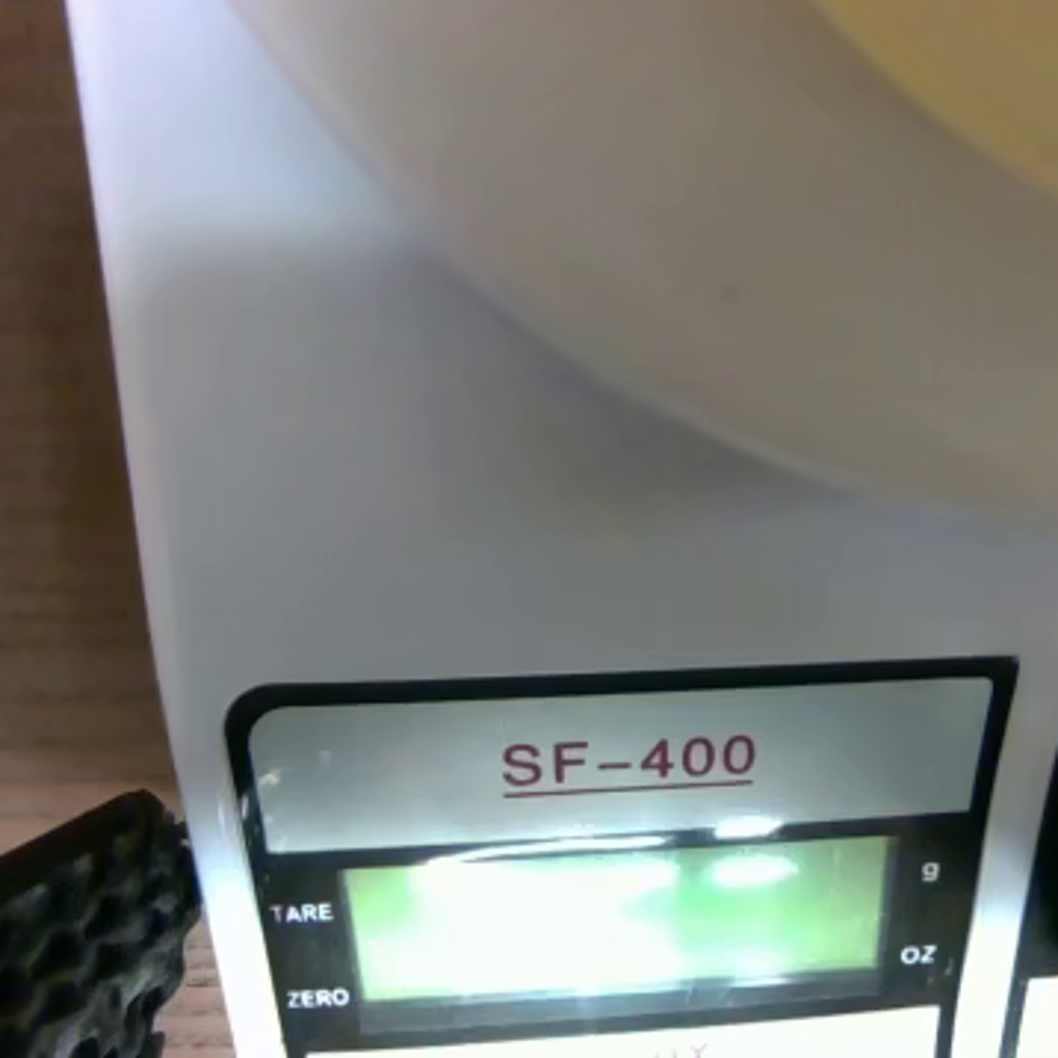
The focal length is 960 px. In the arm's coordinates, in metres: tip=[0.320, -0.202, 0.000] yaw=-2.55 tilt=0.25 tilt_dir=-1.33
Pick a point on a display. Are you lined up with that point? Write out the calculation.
Display: at (625, 914)
Spot straight below the gripper: (639, 866)
Gap right in the picture ≈ -0.001 m
Gap up in the picture ≈ -0.002 m
Picture right, in the arm's axes = (cos(yaw), sin(yaw)) = (cos(-2.55), sin(-2.55)) = (-0.830, -0.558)
Picture up, in the arm's axes = (-sin(yaw), cos(yaw)) = (0.558, -0.830)
Move = gap right · picture right + gap up · picture up = -0.001 · (-0.830, -0.558) + (-0.002) · (0.558, -0.830) = (0.000, 0.002) m
New position = tip + move = (0.320, -0.202) + (0.000, 0.002) = (0.320, -0.200) m
Distance to move = √(0.000² + 0.002²) = 0.002 m
Lined up (within 0.02 m)? 0.002 < 0.02, so yes
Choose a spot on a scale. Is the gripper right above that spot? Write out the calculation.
Scale: at (636, 707)
Spot straight below the gripper: (639, 866)
Gap right in the picture ≈ 0.000 m
Gap up in the picture ≈ 0.021 m
Picture right, in the arm's axes = (cos(yaw), sin(yaw)) = (cos(-2.55), sin(-2.55)) = (-0.830, -0.558)
Picture up, in the arm's axes = (-sin(yaw), cos(yaw)) = (0.558, -0.830)
Move = gap right · picture right + gap up · picture up = 0.000 · (-0.830, -0.558) + 0.021 · (0.558, -0.830) = (0.012, -0.017) m
New position = tip + move = (0.320, -0.202) + (0.012, -0.017) = (0.332, -0.219) m
Distance to move = √(0.012² + (-0.017)²) = 0.021 m
Lined up (within 0.02 m)? 0.021 ≥ 0.02, so no
